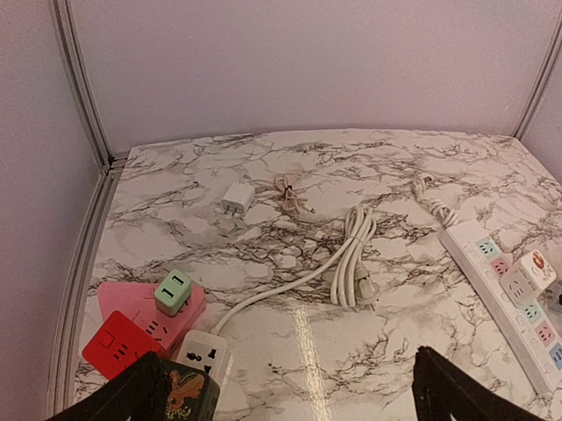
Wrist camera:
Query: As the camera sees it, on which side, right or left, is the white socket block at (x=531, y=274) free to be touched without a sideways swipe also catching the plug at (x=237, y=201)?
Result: Right.
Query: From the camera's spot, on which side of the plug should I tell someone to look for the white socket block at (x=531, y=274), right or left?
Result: Right.
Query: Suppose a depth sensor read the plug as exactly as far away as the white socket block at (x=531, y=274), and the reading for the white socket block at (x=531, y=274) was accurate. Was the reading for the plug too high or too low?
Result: Too low.
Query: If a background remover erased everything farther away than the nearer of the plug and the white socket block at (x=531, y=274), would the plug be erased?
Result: Yes.
